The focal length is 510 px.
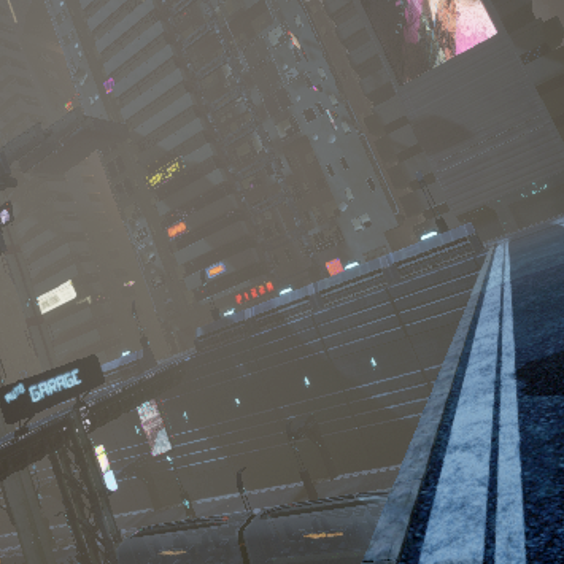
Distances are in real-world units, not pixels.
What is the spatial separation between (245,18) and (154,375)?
38.6 metres

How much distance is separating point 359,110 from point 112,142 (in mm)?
29663

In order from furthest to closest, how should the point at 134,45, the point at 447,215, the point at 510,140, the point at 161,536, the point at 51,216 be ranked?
1. the point at 51,216
2. the point at 134,45
3. the point at 447,215
4. the point at 510,140
5. the point at 161,536

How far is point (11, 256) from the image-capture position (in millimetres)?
56281

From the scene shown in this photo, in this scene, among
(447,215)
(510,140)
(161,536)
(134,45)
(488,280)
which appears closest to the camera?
(488,280)

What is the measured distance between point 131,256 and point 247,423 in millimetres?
39987

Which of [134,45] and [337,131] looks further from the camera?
[134,45]

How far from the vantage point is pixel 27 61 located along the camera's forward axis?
68.2 m

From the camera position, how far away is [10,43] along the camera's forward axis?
2623 inches

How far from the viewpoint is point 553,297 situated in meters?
11.4

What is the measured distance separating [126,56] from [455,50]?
38394mm

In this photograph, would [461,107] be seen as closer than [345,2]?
Yes

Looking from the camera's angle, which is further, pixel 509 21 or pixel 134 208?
pixel 134 208

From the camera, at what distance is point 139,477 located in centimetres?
4671

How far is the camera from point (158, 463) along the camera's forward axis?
47.4 metres

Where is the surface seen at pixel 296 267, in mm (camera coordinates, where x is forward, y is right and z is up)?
(53320, 1170, 1721)

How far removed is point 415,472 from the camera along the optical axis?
5.29 meters

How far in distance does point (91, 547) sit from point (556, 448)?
37.0 meters

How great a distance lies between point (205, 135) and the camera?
5272 cm

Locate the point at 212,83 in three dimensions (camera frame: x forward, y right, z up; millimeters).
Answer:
(54185, -7868, 22167)

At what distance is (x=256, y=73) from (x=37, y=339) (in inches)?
1516

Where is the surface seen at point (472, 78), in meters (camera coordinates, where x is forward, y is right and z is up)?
(43.65, 15.54, 17.13)

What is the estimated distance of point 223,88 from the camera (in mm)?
53591
